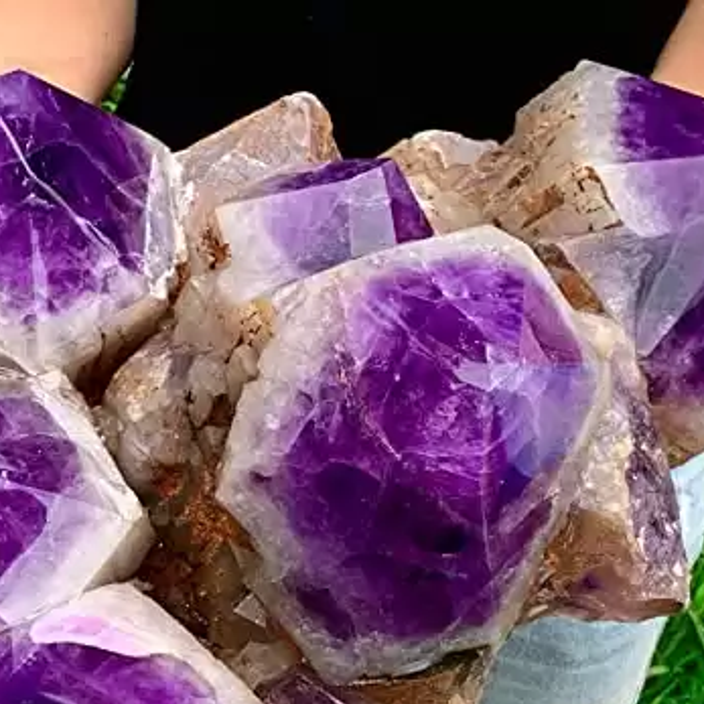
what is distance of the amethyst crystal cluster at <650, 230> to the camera I'd estimate 4.5 feet.
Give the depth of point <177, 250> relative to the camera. Depth: 4.5 feet.
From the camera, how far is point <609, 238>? Roughly 4.5 feet from the viewpoint.
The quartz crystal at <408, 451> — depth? Looks like 4.1 feet.
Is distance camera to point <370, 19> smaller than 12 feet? Yep
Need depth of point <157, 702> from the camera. 4.1 feet from the camera.
